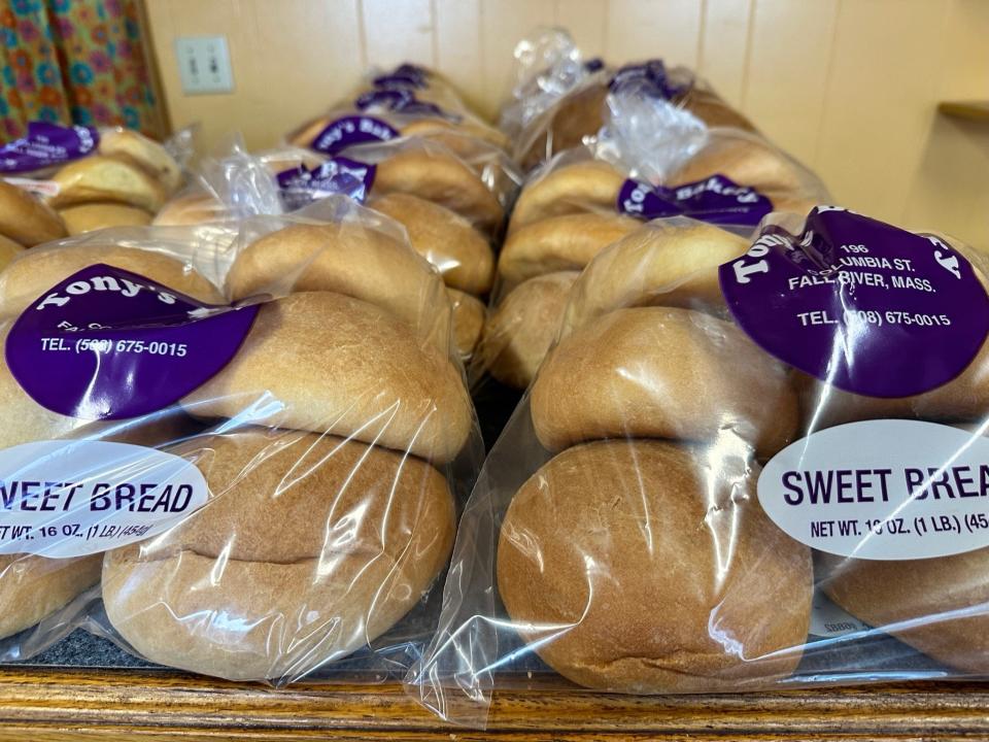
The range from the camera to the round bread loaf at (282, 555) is 23.1 cm.
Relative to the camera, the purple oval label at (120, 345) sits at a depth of 24.5 cm.
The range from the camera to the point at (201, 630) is 22.2 cm.
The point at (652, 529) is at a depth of 22.2 cm.
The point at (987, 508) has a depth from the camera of 22.2 cm.
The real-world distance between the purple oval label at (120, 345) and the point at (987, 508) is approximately 24.6 cm.
